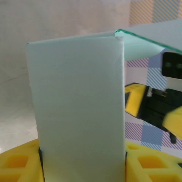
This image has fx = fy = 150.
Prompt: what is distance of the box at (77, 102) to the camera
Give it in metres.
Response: Approx. 0.065 m

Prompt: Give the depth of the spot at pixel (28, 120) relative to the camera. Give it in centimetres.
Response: Approx. 15.2 cm

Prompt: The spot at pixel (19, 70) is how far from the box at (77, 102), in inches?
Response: Approx. 3.8 in

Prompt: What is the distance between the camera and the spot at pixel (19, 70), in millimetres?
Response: Approx. 136 mm

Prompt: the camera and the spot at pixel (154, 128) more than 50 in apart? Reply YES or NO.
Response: NO

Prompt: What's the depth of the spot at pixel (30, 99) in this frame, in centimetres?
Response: Approx. 15.2 cm

